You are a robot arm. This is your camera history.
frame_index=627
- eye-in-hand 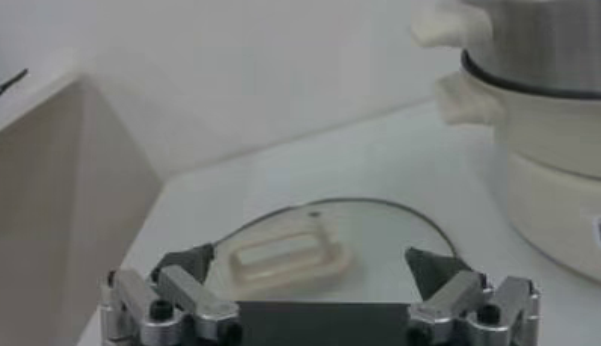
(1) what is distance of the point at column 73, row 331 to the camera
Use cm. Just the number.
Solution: 94.0
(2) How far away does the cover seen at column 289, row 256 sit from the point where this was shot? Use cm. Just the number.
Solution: 41.4
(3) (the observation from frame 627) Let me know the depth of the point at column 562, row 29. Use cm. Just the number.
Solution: 26.9
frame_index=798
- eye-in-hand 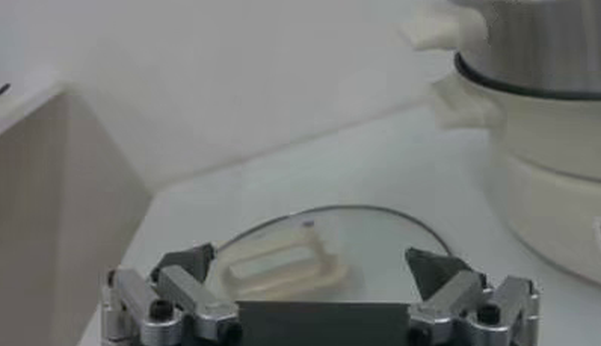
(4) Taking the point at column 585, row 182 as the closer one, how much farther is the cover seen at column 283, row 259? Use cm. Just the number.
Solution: 10.1
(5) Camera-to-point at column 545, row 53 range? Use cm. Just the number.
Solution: 27.7
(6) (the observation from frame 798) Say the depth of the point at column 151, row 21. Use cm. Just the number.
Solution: 65.3
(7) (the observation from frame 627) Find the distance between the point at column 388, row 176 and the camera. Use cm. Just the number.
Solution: 56.6
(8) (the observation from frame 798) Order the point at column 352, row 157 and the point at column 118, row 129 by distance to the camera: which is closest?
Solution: point at column 352, row 157
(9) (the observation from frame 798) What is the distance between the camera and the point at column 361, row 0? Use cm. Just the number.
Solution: 63.1
